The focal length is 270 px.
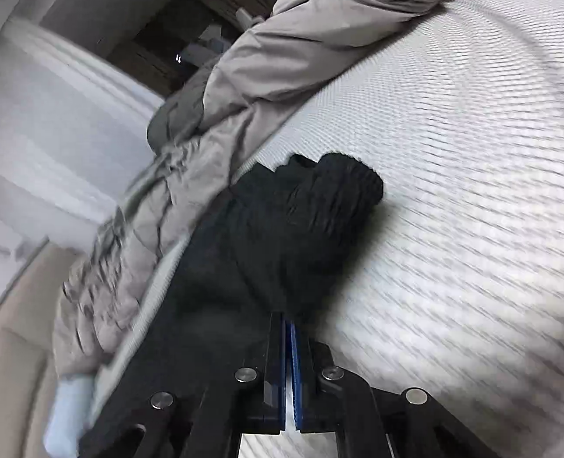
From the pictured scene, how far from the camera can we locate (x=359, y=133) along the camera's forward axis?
0.852 feet

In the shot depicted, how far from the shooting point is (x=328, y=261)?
15.4 cm

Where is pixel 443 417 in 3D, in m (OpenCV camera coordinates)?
(0.045, 0.051, 0.050)

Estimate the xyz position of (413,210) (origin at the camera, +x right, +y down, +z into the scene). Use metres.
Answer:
(0.081, -0.012, 0.151)

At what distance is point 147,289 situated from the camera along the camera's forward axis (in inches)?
27.77

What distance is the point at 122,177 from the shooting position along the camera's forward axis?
170.7cm

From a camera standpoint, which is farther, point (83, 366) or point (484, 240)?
point (83, 366)

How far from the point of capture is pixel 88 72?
3.738 feet

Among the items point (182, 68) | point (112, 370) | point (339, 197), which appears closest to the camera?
point (339, 197)

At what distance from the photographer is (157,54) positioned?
9.275 ft

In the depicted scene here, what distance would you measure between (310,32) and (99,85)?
5.241ft

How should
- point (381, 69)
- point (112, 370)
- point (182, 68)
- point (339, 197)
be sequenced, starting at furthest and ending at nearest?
point (182, 68), point (112, 370), point (381, 69), point (339, 197)

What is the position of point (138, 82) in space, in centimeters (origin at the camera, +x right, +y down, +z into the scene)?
(-90.8, -96.1, 135.0)

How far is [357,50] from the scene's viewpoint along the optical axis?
1.250 feet

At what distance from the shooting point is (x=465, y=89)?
16.5 cm

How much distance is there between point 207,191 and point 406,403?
1.998 feet

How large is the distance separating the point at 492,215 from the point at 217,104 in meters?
0.600

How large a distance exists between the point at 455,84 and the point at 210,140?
53.9 centimetres

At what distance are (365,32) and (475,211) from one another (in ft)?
1.264

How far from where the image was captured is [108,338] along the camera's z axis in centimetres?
66.8

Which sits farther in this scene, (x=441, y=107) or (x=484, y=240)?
(x=441, y=107)

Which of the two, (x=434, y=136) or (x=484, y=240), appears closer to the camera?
(x=484, y=240)

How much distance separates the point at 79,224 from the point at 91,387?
144.3 cm
